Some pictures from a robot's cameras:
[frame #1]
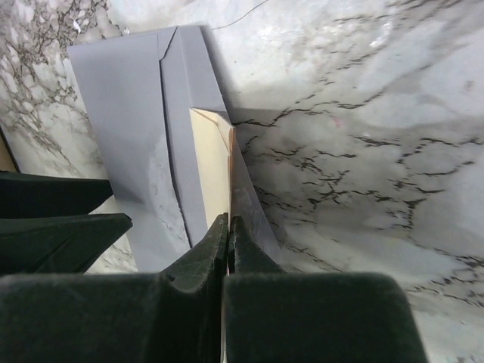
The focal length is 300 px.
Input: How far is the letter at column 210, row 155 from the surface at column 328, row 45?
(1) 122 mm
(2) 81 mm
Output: (2)
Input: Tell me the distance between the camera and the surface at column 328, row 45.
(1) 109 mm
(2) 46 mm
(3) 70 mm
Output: (1)
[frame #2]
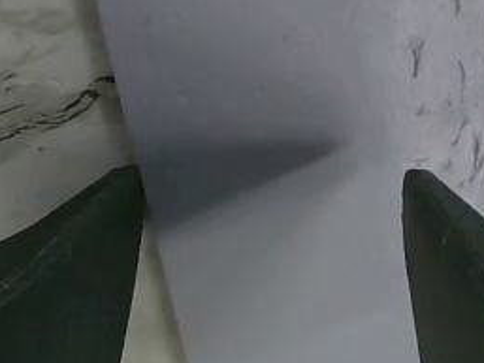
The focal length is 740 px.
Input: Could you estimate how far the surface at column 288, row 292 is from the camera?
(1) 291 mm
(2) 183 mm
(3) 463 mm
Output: (2)
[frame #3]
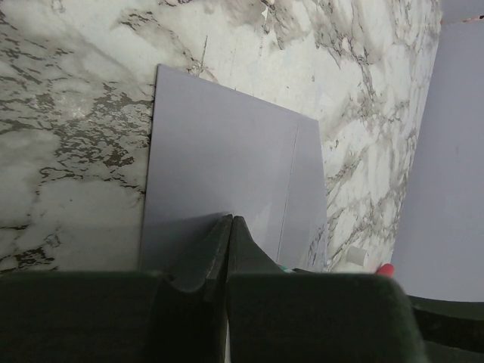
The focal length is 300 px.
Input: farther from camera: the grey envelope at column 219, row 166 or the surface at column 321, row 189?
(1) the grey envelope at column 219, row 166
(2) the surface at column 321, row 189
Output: (2)
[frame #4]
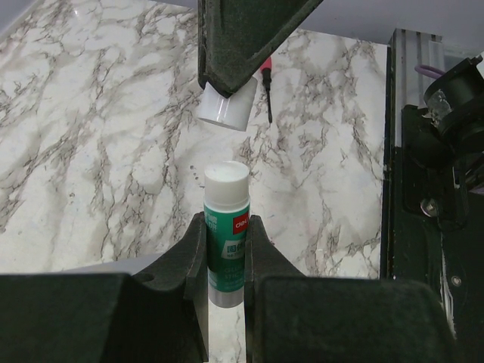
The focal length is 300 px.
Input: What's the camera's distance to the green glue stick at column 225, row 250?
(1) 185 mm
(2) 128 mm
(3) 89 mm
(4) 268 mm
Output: (2)
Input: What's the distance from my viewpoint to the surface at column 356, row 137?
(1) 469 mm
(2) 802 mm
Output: (1)
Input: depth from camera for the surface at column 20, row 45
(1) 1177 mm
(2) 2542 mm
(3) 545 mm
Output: (3)
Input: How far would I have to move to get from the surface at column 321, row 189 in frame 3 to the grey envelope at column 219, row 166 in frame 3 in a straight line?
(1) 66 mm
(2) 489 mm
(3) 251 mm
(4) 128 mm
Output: (4)
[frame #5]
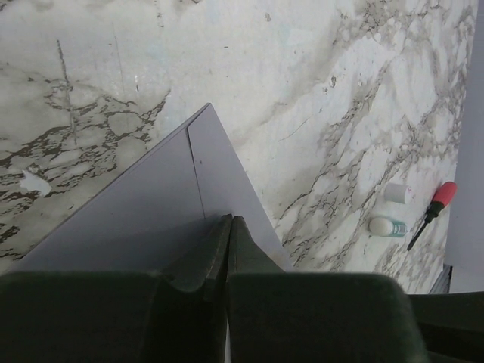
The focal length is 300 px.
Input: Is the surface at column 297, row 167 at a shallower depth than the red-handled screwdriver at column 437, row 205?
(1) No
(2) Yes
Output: (2)
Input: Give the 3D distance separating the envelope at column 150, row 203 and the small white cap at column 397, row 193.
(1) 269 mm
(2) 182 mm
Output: (1)
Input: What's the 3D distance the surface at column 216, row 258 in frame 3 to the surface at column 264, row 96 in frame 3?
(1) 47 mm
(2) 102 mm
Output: (2)
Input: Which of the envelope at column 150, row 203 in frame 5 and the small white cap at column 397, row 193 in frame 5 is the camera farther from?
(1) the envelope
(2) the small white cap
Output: (2)
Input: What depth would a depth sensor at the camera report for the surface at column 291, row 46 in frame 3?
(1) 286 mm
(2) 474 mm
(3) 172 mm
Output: (3)
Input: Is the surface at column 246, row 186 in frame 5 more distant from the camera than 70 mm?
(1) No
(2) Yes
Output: (2)
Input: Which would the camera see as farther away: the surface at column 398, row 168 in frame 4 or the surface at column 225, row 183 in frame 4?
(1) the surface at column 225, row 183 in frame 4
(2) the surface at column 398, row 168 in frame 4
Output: (2)
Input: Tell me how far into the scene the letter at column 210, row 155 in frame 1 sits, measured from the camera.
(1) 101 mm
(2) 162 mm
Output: (2)
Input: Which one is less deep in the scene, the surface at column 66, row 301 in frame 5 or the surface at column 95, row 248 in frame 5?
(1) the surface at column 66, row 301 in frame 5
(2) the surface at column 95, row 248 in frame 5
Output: (1)
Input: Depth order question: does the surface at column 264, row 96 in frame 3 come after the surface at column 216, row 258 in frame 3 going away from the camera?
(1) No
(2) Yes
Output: (2)
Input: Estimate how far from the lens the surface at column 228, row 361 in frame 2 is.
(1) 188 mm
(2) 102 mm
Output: (1)
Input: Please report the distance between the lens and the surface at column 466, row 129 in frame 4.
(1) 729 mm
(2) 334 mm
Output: (2)
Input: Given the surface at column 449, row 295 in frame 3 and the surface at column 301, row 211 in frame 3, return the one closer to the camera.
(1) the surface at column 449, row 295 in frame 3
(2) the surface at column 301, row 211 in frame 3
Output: (2)
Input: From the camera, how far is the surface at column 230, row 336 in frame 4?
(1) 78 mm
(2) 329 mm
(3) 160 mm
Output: (2)
